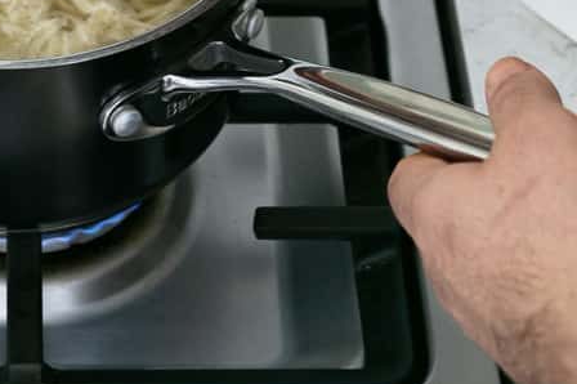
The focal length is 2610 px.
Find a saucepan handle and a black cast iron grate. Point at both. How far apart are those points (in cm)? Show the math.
Saucepan handle: at (305, 90), depth ≈ 90.7 cm
Black cast iron grate: at (26, 290), depth ≈ 93.9 cm
Gap in the image plane ≈ 12.3 cm
Depth gap = 93.9 − 90.7 = 3.2 cm
Total distance = √(gap in the image plane² + depth gap²) = √(12.3² + 3.2²) = 12.7 cm
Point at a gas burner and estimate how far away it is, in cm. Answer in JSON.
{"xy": [63, 264], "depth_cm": 99.4}
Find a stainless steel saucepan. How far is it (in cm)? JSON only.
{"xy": [57, 101], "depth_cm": 89.4}
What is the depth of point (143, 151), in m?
0.927
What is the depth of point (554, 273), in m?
0.843
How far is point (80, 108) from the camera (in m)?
0.898
